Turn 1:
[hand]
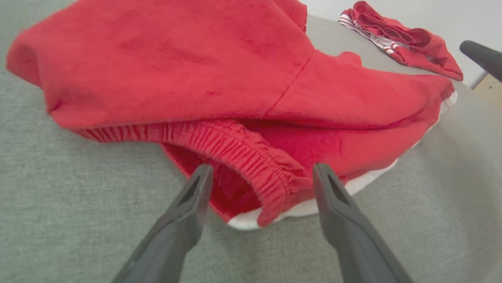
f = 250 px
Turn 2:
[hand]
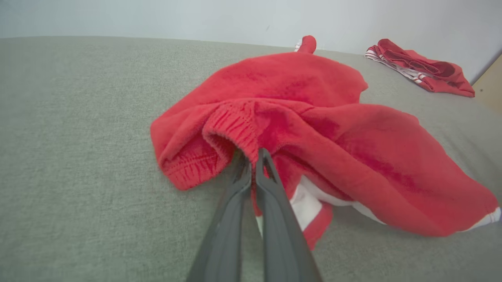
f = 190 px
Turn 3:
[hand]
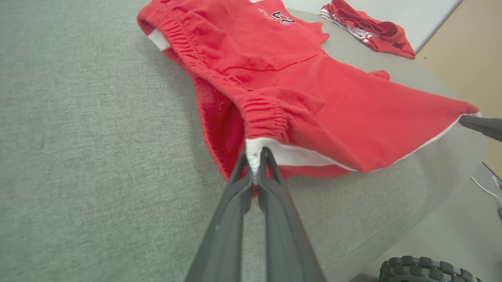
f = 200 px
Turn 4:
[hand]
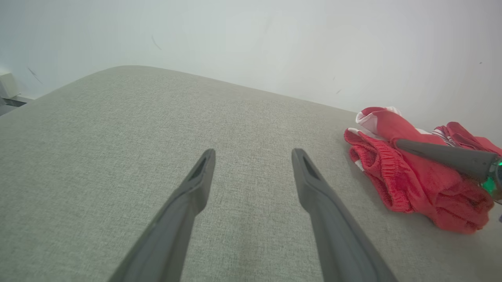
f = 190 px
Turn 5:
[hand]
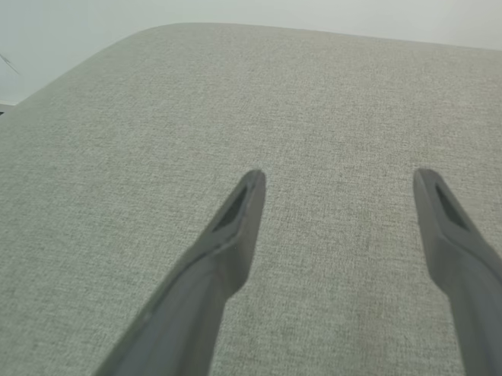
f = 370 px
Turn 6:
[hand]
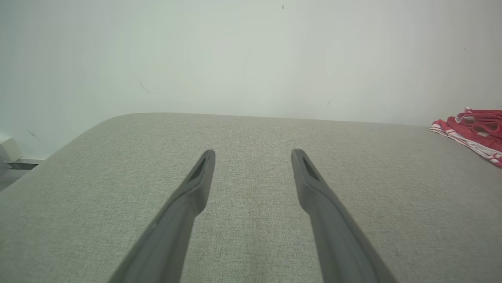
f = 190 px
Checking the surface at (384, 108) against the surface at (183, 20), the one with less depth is the surface at (183, 20).
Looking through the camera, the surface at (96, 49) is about 51.4 cm away.
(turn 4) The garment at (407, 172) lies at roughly 20.3 cm from the camera.
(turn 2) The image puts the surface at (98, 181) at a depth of 13.1 cm.
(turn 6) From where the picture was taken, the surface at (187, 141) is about 33.2 cm away.
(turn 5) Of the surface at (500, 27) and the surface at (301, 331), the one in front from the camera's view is the surface at (301, 331).
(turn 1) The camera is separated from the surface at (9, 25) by 18.7 cm.
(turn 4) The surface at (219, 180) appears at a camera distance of 20.3 cm.
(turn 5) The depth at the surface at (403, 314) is 16.5 cm.
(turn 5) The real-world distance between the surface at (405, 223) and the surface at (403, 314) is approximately 5.3 cm.
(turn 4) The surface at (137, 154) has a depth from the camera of 20.7 cm.
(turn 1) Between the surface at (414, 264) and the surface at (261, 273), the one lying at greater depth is the surface at (414, 264).
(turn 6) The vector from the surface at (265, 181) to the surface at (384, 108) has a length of 61.2 cm.
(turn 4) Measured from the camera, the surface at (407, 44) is 52.7 cm away.
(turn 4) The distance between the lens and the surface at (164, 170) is 19.8 cm.
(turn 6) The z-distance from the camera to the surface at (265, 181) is 25.6 cm.
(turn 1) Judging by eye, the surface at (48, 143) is 13.6 cm from the camera.
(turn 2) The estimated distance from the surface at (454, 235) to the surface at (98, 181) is 31.3 cm.
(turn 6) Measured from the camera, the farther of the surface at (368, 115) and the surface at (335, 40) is the surface at (368, 115).
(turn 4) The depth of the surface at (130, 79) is 35.4 cm.
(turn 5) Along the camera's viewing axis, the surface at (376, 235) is 19.3 cm out.
